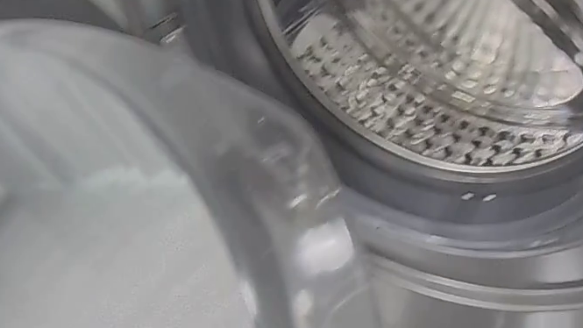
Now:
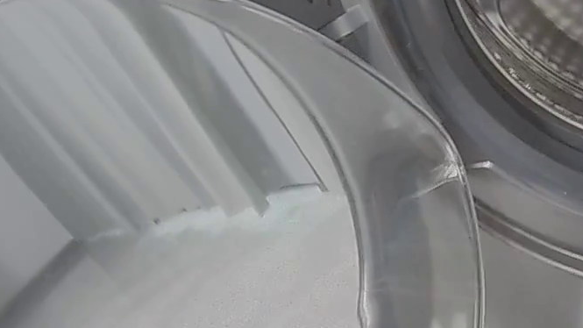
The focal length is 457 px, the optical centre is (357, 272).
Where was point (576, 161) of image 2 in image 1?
[374, 184]
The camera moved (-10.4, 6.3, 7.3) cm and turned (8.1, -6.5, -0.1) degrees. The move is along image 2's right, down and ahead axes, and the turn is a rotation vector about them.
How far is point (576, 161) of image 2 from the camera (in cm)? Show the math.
Match in image 1: (374, 184)
Lens distortion: too large to triangulate
Estimated depth ≈ 31.8 cm
